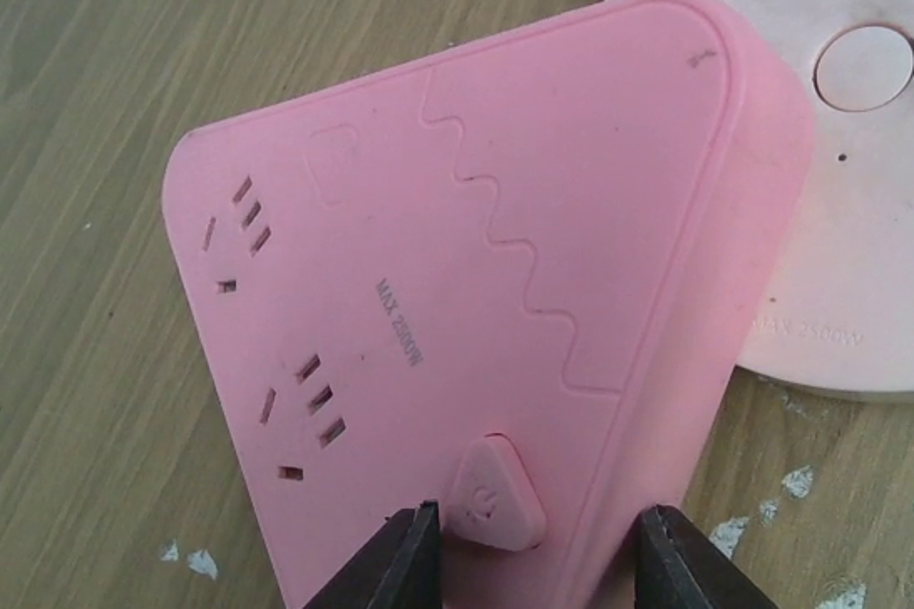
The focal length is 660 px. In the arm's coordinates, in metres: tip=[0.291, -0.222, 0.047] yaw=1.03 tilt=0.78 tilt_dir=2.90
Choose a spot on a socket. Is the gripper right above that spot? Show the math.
Socket: pixel (486, 291)
Going straight down, the gripper lands at: (538, 550)
Gap right in the image ≈ -0.002 m
Gap up in the image ≈ 0.035 m
Image right, in the arm's axes = (cos(yaw), sin(yaw)) = (cos(1.03), sin(1.03)) = (0.515, 0.857)
Image up, in the arm's axes = (-sin(yaw), cos(yaw)) = (-0.857, 0.515)
Move = gap right × image right + gap up × image up = -0.002 × (0.515, 0.857) + 0.035 × (-0.857, 0.515) = (-0.031, 0.016) m
New position = tip + move = (0.291, -0.222) + (-0.031, 0.016) = (0.260, -0.206) m
Distance to move = √((-0.031)² + 0.016²) = 0.035 m
Lined up (within 0.02 m)? 0.035 ≥ 0.02, so no
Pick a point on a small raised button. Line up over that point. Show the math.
Small raised button: pixel (489, 496)
Going straight down, the gripper lands at: (538, 550)
Gap right in the image ≈ -0.003 m
Gap up in the image ≈ 0.007 m
Image right, in the arm's axes = (cos(yaw), sin(yaw)) = (cos(1.03), sin(1.03)) = (0.515, 0.857)
Image up, in the arm's axes = (-sin(yaw), cos(yaw)) = (-0.857, 0.515)
Move = gap right × image right + gap up × image up = -0.003 × (0.515, 0.857) + 0.007 × (-0.857, 0.515) = (-0.008, 0.001) m
New position = tip + move = (0.291, -0.222) + (-0.008, 0.001) = (0.283, -0.221) m
Distance to move = √((-0.008)² + 0.001²) = 0.008 m
Already lined up (within 0.02 m)? 0.008 < 0.02, so yes
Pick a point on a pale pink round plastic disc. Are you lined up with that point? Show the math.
Pale pink round plastic disc: pixel (904, 158)
Going straight down, the gripper lands at: (538, 550)
Gap right in the image ≈ 0.058 m
Gap up in the image ≈ 0.057 m
Image right, in the arm's axes = (cos(yaw), sin(yaw)) = (cos(1.03), sin(1.03)) = (0.515, 0.857)
Image up, in the arm's axes = (-sin(yaw), cos(yaw)) = (-0.857, 0.515)
Move = gap right × image right + gap up × image up = 0.058 × (0.515, 0.857) + 0.057 × (-0.857, 0.515) = (-0.019, 0.079) m
New position = tip + move = (0.291, -0.222) + (-0.019, 0.079) = (0.272, -0.143) m
Distance to move = √((-0.019)² + 0.079²) = 0.081 m
Lined up (within 0.02 m)? 0.081 ≥ 0.02, so no
